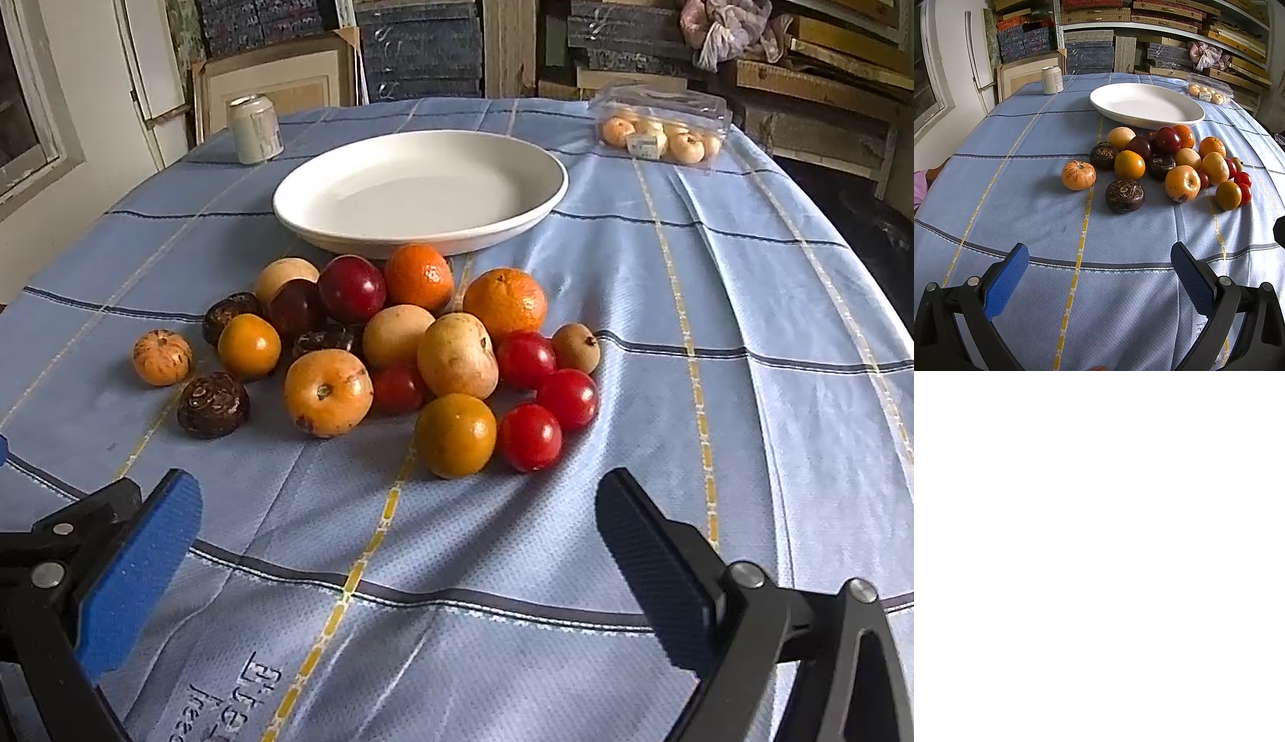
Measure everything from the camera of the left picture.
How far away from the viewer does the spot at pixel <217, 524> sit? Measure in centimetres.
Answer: 20.1
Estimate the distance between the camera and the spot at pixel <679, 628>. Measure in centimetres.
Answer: 7.1
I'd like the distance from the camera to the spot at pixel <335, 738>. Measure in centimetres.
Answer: 13.1
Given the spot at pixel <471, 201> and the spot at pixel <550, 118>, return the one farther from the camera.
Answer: spot at pixel <550, 118>
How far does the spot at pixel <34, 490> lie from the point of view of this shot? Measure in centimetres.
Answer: 20.4
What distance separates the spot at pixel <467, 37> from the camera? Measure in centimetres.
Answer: 119.5
